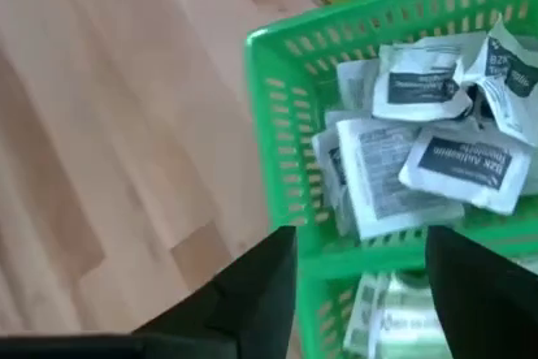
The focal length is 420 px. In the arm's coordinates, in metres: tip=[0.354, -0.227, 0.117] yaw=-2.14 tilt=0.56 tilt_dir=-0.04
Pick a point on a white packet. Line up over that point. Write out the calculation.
White packet: at (468, 167)
Going straight down, the gripper lands at: (406, 230)
Offset right in the image: about 0.026 m
Offset up in the image: about 0.028 m
Image right, in the arm's axes = (cos(yaw), sin(yaw)) = (cos(-2.14), sin(-2.14)) = (-0.539, -0.842)
Image up, in the arm's axes = (-sin(yaw), cos(yaw)) = (0.842, -0.539)
Move = offset right * image right + offset up * image up = 0.026 * (-0.539, -0.842) + 0.028 * (0.842, -0.539) = (0.010, -0.037) m
Goal = tip + move = (0.354, -0.227) + (0.010, -0.037) = (0.364, -0.264) m
Distance to move = sqrt(0.010^2 + (-0.037)^2) = 0.038 m
Lined up before the move (within 0.02 m)? 0.038 >= 0.02, so no
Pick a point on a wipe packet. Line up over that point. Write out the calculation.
Wipe packet: at (419, 96)
Going straight down, the gripper lands at: (406, 230)
Offset right in the image: about 0.006 m
Offset up in the image: about 0.060 m
Image right, in the arm's axes = (cos(yaw), sin(yaw)) = (cos(-2.14), sin(-2.14)) = (-0.539, -0.842)
Image up, in the arm's axes = (-sin(yaw), cos(yaw)) = (0.842, -0.539)
Move = offset right * image right + offset up * image up = 0.006 * (-0.539, -0.842) + 0.060 * (0.842, -0.539) = (0.047, -0.037) m
Goal = tip + move = (0.354, -0.227) + (0.047, -0.037) = (0.401, -0.264) m
Distance to move = sqrt(0.047^2 + (-0.037)^2) = 0.060 m
Lined up before the move (within 0.02 m)? 0.060 >= 0.02, so no
